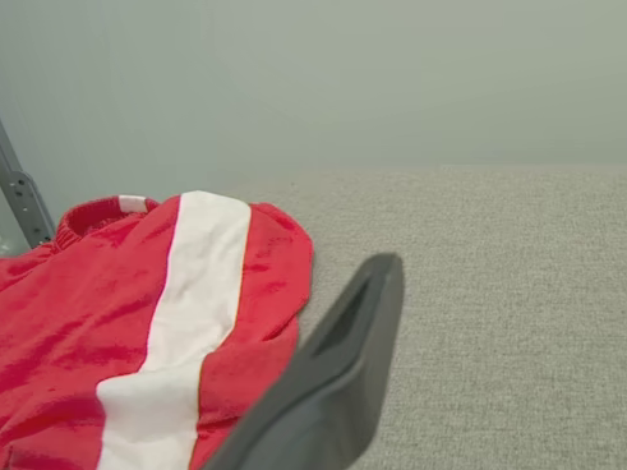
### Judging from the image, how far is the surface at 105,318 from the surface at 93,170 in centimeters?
72.4 cm

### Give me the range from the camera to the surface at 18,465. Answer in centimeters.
27.0 cm

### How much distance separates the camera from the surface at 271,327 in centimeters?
33.8 cm

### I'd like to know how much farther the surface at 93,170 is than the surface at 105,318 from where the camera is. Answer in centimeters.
68.1 cm

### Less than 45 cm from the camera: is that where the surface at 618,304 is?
yep

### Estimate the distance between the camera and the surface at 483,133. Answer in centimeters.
78.3 cm

